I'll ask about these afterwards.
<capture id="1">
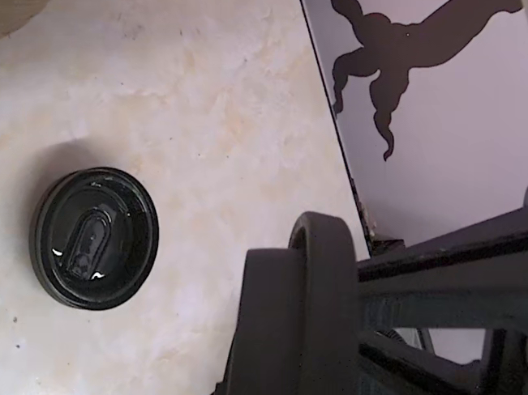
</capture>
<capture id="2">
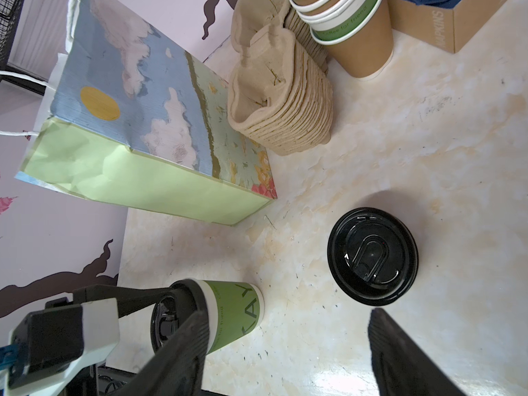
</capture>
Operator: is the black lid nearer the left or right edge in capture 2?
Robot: right
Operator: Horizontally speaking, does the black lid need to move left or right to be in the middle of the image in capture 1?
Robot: right
